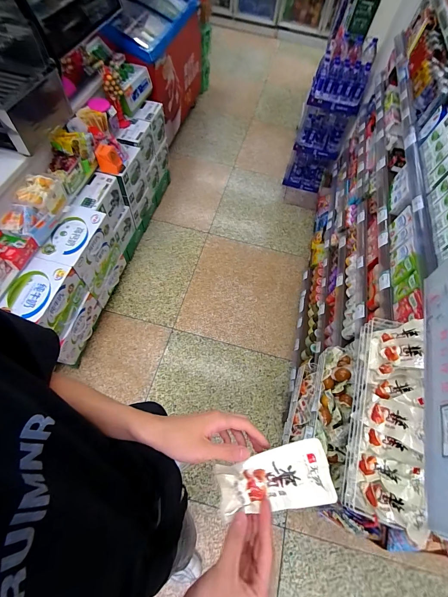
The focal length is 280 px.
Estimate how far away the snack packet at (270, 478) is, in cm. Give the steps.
Edges: (219, 489), (329, 469)
Real span ≈ 15.2 cm
Span in the image = √((329 - 219)² + (489 - 469)²) = 112 px
Depth = focal length · real span / span in the image = 280 · 15.2 / 112 = 38.0 cm
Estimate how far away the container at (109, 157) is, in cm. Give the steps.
Edges: (109, 144), (109, 174)
Real span ≈ 16.9 cm
Span in the image = 174 - 144 = 30 px
Depth = focal length · real span / span in the image = 280 · 16.9 / 30 = 157.7 cm
